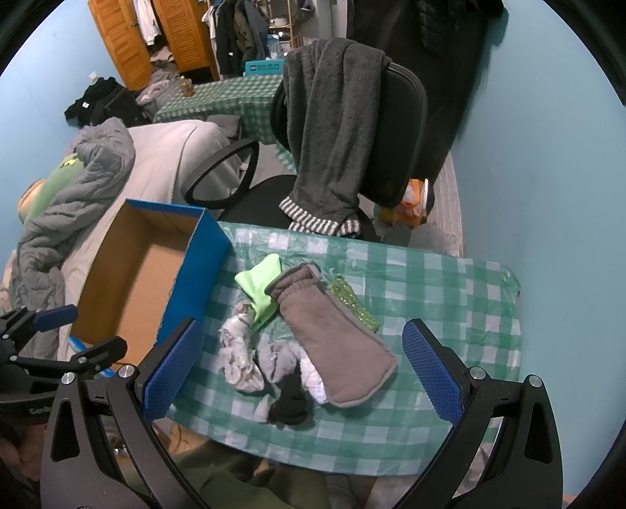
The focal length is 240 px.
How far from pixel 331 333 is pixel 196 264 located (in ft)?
0.72

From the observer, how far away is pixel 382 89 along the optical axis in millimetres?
421

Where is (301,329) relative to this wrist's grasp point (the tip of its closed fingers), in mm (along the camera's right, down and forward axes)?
(-4, 58, 161)

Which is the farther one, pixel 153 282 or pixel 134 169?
pixel 134 169

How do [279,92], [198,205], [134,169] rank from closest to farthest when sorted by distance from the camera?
[279,92], [198,205], [134,169]

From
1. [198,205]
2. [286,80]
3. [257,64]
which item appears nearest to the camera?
[286,80]

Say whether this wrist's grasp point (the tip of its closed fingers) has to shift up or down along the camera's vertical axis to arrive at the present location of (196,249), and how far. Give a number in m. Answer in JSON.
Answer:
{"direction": "up", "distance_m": 0.042}

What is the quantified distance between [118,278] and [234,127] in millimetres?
1284

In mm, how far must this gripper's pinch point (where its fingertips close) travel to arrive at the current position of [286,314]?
187

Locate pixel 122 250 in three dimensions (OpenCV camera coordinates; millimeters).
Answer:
(-377, -6, 401)

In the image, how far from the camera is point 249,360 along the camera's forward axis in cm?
30.6

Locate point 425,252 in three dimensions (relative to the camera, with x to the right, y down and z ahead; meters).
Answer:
(0.219, -0.002, 0.391)

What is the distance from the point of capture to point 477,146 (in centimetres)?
59.0

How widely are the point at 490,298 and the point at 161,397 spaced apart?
1.564ft

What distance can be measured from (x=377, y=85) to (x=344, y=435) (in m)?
0.65

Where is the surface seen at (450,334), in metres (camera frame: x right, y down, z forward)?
(0.239, 0.131, 0.324)

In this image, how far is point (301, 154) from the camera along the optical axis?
2.152 feet

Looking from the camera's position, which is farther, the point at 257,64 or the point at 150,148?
the point at 257,64

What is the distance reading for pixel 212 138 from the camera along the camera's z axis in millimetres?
1100

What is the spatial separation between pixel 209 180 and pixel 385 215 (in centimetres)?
88.0

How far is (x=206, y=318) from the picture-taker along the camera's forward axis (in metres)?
0.38

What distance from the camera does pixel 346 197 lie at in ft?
2.08

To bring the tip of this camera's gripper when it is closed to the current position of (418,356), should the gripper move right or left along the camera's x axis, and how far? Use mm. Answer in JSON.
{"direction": "right", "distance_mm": 51}

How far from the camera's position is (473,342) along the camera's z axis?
12.19 inches

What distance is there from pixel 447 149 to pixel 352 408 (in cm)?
101.6

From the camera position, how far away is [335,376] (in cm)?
26.6
